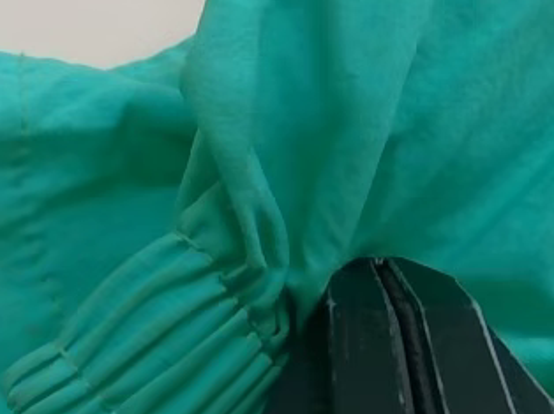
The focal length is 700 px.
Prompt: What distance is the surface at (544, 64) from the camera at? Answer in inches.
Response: 3.7 in

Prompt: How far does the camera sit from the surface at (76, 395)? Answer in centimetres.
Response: 7.2 cm

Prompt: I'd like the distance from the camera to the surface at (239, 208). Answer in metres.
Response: 0.078 m

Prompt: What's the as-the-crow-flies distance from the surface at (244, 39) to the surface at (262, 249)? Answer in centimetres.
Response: 2.4 cm

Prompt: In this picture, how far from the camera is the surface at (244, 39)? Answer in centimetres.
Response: 8.1 cm

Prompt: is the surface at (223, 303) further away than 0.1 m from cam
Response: No

